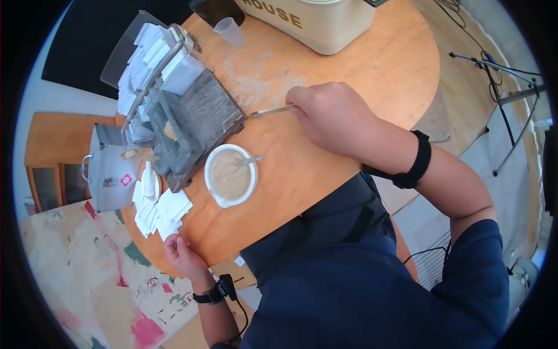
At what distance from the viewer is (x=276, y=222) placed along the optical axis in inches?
12.11

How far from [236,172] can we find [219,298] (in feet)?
1.012

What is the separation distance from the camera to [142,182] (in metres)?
0.375

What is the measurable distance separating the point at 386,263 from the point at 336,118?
276 millimetres

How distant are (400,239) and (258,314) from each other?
18.60 inches

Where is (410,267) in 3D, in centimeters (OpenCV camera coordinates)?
(42.2, 32.6, 42.7)

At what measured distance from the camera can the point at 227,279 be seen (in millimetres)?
369

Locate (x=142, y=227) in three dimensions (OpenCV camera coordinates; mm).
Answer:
(-441, 173, 396)

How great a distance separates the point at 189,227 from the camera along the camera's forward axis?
0.367m

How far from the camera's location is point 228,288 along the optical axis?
0.355m

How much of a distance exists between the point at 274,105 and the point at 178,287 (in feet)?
4.337

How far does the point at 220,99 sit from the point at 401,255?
0.678 m

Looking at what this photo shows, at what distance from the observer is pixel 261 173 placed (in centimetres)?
30.9

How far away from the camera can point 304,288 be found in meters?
0.248

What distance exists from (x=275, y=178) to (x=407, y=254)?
0.544m

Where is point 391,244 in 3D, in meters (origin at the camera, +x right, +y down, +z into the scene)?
(0.265, 0.184, 0.364)

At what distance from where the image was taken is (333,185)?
0.281 m

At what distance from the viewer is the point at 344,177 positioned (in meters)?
0.276
